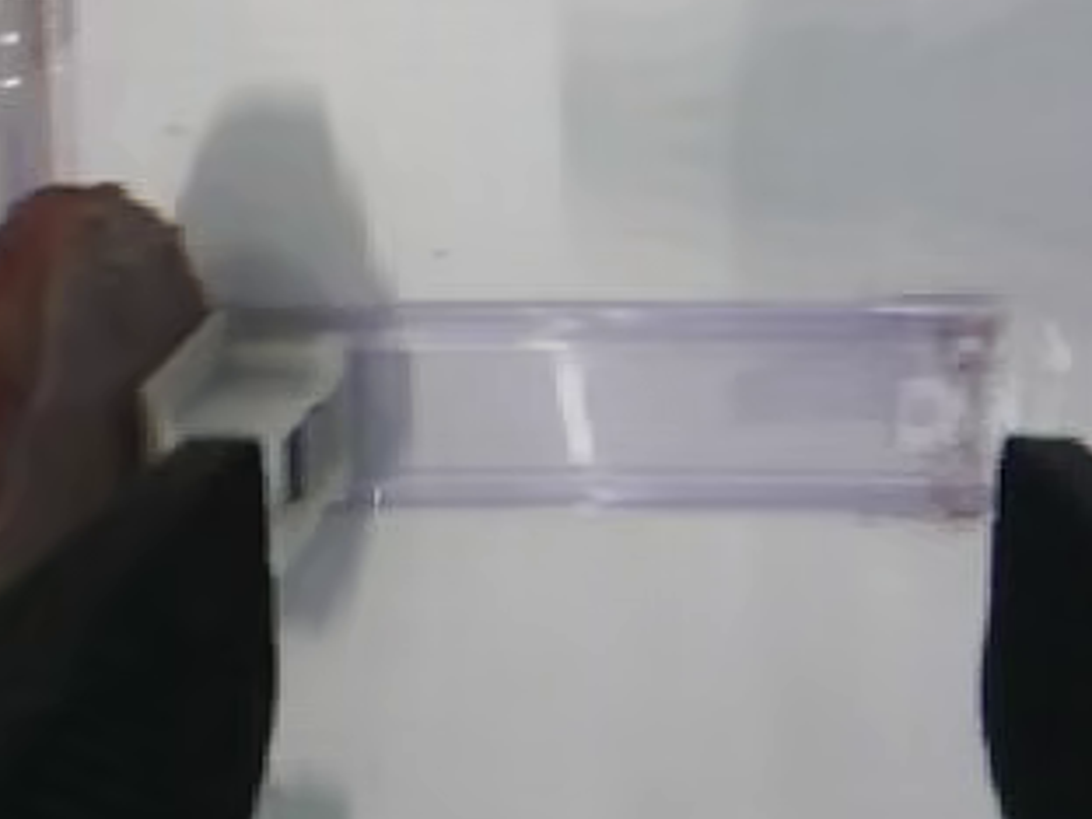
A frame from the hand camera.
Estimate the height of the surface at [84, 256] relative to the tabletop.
It's 5.8 centimeters up.
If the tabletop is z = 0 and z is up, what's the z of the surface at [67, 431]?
Its height is 7.0 centimeters.
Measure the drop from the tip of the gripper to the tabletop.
The tips are 14.8 centimeters up.
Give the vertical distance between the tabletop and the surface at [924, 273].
It's 0.0 centimeters up.
